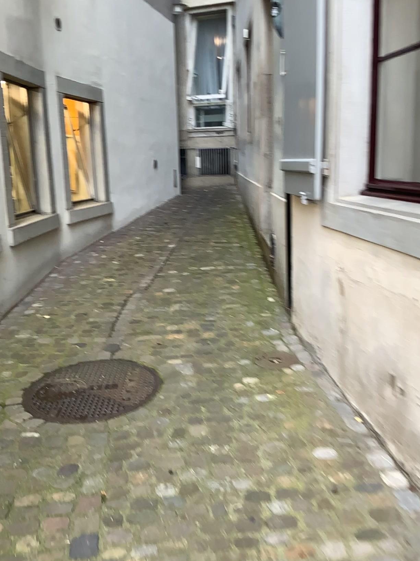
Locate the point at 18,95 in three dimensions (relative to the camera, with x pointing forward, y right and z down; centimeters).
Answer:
(443, -157, -151)

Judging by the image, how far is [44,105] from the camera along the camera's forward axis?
4.83 metres

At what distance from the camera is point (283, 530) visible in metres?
1.93

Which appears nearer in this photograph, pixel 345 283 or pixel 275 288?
pixel 345 283

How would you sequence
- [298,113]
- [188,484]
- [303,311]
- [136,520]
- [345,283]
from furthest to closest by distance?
[303,311], [298,113], [345,283], [188,484], [136,520]

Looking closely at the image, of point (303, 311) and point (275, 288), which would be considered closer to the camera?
point (303, 311)

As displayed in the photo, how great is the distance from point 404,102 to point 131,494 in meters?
2.22

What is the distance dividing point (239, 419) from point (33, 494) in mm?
965

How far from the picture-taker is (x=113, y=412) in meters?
2.75

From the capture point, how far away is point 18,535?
6.43 ft

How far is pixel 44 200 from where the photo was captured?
193 inches

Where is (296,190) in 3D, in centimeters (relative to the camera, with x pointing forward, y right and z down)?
(317, 50, -52)

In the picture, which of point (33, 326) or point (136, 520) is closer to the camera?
point (136, 520)

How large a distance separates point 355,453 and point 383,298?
0.66 meters

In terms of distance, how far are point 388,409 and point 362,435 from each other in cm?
22

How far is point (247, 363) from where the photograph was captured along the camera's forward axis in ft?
10.7

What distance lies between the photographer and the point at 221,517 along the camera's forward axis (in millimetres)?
2002

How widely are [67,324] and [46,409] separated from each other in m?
1.25

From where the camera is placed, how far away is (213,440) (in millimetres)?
2467

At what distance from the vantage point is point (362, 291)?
2.51m

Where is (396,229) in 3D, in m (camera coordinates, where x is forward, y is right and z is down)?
(2.12, 0.72, -0.20)

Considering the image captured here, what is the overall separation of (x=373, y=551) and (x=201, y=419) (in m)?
1.03

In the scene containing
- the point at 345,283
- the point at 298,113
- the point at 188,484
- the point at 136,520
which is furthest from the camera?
the point at 298,113
